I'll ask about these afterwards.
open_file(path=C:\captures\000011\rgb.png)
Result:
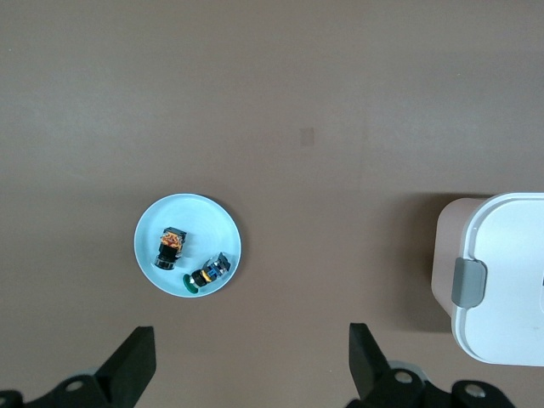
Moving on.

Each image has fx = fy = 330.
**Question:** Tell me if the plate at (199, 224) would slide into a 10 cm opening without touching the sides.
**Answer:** no

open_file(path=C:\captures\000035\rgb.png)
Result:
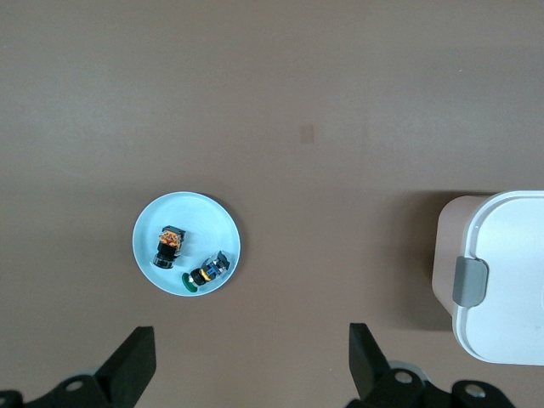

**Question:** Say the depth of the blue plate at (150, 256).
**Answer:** 58.1 cm

